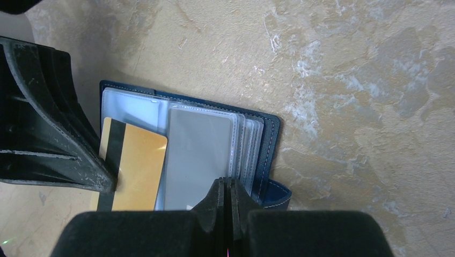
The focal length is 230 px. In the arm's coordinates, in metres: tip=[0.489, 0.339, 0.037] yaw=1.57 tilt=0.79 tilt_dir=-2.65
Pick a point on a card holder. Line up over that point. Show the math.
Card holder: pixel (270, 194)
Going straight down, the gripper lands at: (231, 170)
Offset right in the image ~ 0.023 m
Offset up in the image ~ -0.016 m
Image right, in the arm's axes = (cos(yaw), sin(yaw)) = (cos(1.57), sin(1.57)) = (0.001, 1.000)
Image up, in the arm's axes = (-sin(yaw), cos(yaw)) = (-1.000, 0.001)
Move = offset right * image right + offset up * image up = 0.023 * (0.001, 1.000) + (-0.016) * (-1.000, 0.001) = (0.016, 0.023) m
New position = tip + move = (0.489, 0.339) + (0.016, 0.023) = (0.505, 0.362) m
Distance to move = sqrt(0.016**2 + 0.023**2) = 0.028 m
Lined up already (within 0.02 m)? 0.028 >= 0.02, so no
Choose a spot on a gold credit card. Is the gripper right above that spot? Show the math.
Gold credit card: pixel (133, 146)
Going straight down, the gripper lands at: (231, 170)
Offset right in the image ~ -0.083 m
Offset up in the image ~ 0.009 m
Image right, in the arm's axes = (cos(yaw), sin(yaw)) = (cos(1.57), sin(1.57)) = (0.001, 1.000)
Image up, in the arm's axes = (-sin(yaw), cos(yaw)) = (-1.000, 0.001)
Move = offset right * image right + offset up * image up = -0.083 * (0.001, 1.000) + 0.009 * (-1.000, 0.001) = (-0.009, -0.083) m
New position = tip + move = (0.489, 0.339) + (-0.009, -0.083) = (0.480, 0.256) m
Distance to move = sqrt((-0.009)**2 + (-0.083)**2) = 0.083 m
Lined up (within 0.02 m)? 0.083 >= 0.02, so no
